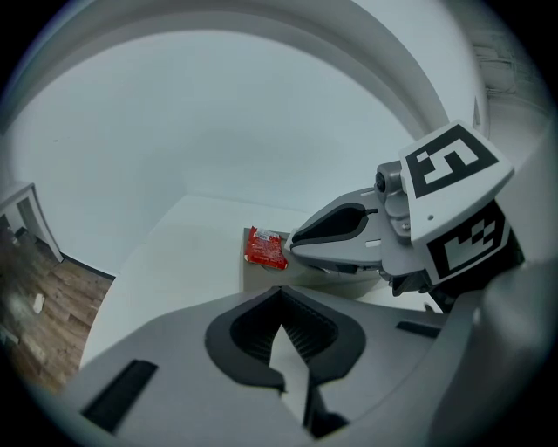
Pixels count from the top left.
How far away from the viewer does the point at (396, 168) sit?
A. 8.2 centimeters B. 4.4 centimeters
A
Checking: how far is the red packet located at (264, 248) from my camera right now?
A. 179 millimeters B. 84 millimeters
A
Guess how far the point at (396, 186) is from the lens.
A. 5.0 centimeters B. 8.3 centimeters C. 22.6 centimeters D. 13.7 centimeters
B
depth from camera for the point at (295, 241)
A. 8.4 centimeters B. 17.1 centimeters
B
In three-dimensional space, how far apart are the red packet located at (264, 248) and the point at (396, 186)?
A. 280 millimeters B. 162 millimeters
B
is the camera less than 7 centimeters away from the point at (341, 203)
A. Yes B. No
B
